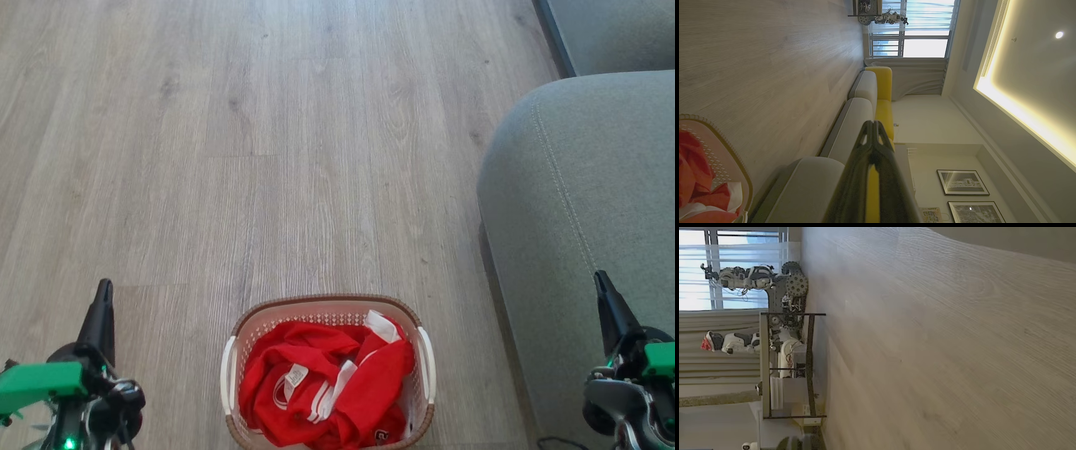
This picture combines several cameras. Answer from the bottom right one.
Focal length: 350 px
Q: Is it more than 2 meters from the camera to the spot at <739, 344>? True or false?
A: True.
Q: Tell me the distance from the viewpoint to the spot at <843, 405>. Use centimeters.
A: I'd say 207.2 centimeters.
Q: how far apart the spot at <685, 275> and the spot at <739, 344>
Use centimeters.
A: ~107.5 centimeters
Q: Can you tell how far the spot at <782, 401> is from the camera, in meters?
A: 2.450 meters, roughly.
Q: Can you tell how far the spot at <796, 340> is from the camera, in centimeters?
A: Roughly 335.7 centimeters from the viewpoint.
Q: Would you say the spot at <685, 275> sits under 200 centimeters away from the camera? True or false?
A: False.
